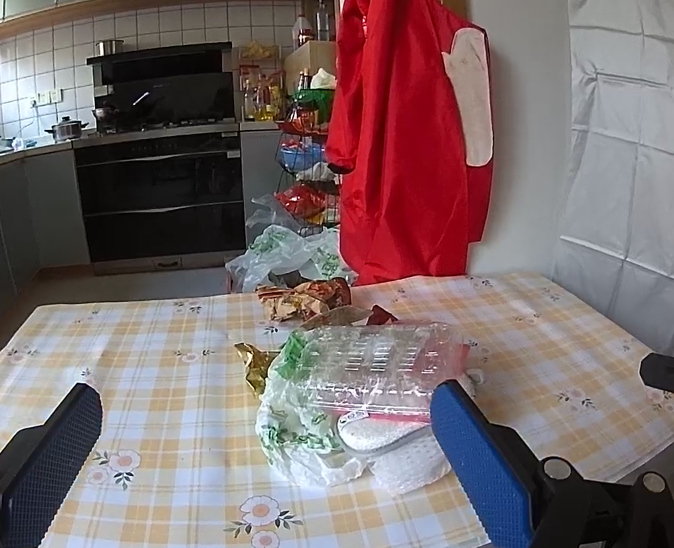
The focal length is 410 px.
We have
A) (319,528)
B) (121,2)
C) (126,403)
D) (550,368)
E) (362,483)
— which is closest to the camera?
(319,528)

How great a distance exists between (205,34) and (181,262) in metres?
1.482

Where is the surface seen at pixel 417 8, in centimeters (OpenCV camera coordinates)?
(19.1, -53.5, 69.6)

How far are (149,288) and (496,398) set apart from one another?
181.2cm

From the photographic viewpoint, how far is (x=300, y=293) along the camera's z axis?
679 mm

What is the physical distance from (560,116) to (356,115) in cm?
52.3

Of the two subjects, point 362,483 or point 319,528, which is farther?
point 362,483

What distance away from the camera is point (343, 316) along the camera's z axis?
1.884 feet

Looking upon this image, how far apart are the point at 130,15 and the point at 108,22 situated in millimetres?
152

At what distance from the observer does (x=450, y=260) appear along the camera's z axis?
88.8cm

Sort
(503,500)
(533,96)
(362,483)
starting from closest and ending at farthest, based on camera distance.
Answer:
1. (503,500)
2. (362,483)
3. (533,96)

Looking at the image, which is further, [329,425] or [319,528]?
[329,425]

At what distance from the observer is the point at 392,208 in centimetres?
80.8

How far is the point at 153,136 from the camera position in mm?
1844

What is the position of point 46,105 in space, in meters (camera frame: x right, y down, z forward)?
(-1.863, -1.137, 1.998)

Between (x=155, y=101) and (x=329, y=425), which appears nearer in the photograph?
(x=329, y=425)

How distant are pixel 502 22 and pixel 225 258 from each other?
6.049 ft

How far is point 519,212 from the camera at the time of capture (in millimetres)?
913

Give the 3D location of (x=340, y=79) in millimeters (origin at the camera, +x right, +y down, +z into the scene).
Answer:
(21, -426, 825)

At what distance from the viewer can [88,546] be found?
27.2 centimetres

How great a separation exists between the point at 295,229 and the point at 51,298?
4.288 feet

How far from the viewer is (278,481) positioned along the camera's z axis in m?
0.395

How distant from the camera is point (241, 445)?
1.440ft
